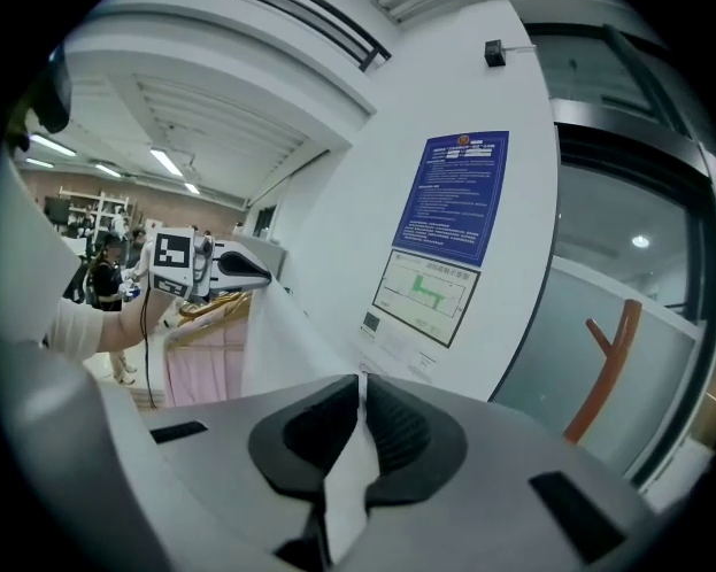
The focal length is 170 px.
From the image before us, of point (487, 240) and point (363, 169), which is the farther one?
point (363, 169)

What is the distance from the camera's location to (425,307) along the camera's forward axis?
469mm

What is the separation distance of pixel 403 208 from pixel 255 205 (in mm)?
4806

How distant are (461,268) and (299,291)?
3.116 ft

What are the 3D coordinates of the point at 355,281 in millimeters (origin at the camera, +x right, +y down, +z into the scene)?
(-9, -16, 703)

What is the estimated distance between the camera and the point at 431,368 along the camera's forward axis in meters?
0.423

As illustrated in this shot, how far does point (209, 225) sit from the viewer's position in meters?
4.205

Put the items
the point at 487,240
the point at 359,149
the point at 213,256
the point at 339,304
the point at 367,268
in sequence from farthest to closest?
the point at 359,149
the point at 339,304
the point at 367,268
the point at 487,240
the point at 213,256

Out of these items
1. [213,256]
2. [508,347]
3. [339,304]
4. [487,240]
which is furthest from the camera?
[339,304]

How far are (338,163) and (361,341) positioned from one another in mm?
1114

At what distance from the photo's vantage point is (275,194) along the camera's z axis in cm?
270.1

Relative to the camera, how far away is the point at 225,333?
1.260ft

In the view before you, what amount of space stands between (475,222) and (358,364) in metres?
0.610

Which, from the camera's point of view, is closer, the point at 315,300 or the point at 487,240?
the point at 487,240

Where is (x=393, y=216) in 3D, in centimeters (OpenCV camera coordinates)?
(12.9, -25.6, 60.7)

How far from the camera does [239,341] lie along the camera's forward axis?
0.415 metres

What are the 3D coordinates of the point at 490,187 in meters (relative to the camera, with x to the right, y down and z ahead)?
(0.355, -0.270, 0.366)

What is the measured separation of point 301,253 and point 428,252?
0.911 meters

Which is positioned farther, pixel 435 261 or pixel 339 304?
pixel 339 304

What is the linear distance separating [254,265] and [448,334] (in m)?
0.466

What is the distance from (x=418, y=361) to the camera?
1.482ft

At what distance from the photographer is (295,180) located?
1668 millimetres

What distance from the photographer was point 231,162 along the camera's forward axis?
6.977 ft
